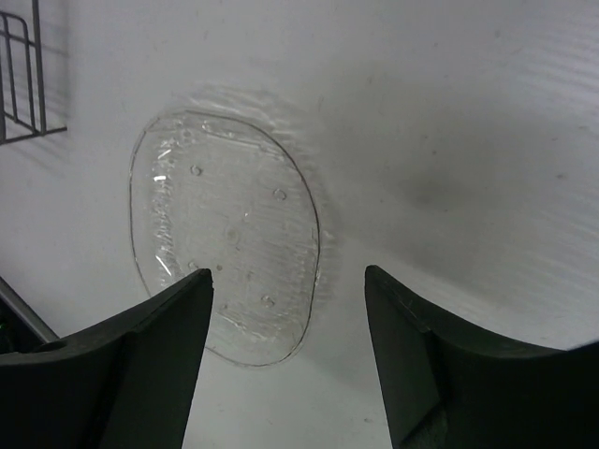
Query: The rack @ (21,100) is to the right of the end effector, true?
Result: No.
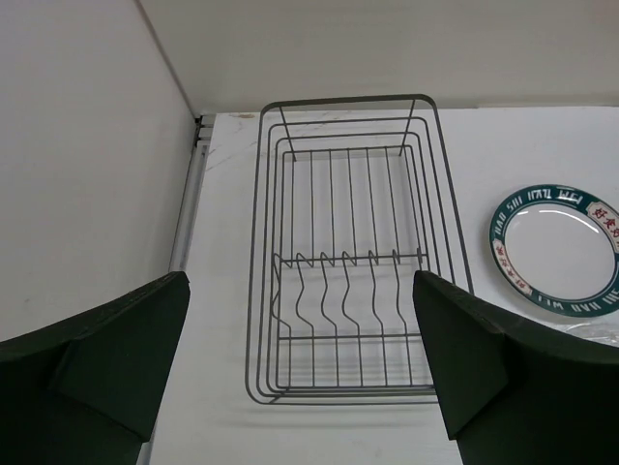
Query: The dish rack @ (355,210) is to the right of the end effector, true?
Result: Yes.
